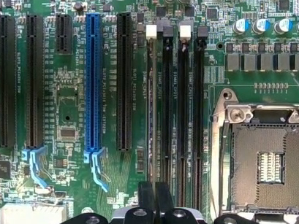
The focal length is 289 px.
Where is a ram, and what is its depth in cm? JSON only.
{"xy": [150, 115], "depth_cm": 19.1}
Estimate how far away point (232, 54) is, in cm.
18.6
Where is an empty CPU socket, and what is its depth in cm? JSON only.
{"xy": [270, 163], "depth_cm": 18.7}
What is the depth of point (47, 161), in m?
0.201
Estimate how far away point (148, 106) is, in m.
0.193
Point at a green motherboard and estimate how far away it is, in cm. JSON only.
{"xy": [72, 101], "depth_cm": 19.9}
